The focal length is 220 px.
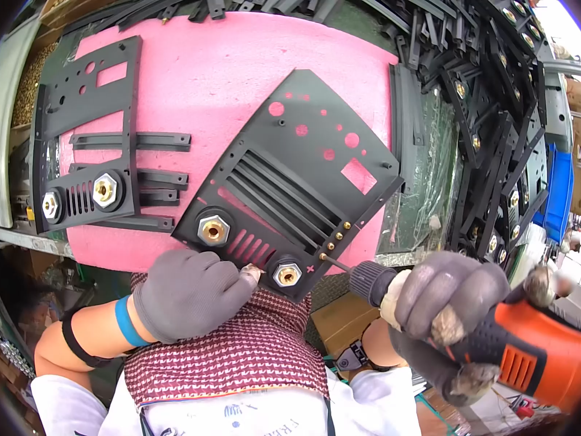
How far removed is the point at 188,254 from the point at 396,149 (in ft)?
0.804

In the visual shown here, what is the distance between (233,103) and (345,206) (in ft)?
0.490

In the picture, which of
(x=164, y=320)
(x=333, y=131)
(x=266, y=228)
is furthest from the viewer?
(x=266, y=228)

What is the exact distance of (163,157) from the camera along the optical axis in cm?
18.0

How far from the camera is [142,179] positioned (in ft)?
0.593

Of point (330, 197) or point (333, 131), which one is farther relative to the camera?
point (330, 197)

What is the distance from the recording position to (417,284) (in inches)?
4.18

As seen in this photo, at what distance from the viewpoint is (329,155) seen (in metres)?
0.197

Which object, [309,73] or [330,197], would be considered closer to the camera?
[309,73]

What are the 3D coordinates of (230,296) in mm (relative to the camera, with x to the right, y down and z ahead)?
(-47, 61, 162)

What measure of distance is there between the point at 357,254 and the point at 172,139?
238 millimetres

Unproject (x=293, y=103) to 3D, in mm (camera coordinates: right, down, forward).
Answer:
(2, -97, 171)

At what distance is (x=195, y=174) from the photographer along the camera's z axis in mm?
192

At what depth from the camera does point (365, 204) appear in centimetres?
22.7

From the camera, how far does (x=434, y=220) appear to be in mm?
278

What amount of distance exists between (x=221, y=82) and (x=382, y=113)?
6.74 inches

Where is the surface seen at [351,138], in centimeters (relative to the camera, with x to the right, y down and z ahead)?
(5.7, -7.4, 19.2)

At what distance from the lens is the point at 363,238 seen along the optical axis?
255mm

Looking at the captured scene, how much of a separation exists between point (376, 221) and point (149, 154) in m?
0.258

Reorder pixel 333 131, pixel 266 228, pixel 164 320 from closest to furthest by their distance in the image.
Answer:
pixel 164 320
pixel 333 131
pixel 266 228

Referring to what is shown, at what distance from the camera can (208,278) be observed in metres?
0.159

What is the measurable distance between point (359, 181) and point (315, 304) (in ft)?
0.960

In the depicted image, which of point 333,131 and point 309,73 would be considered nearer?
point 309,73
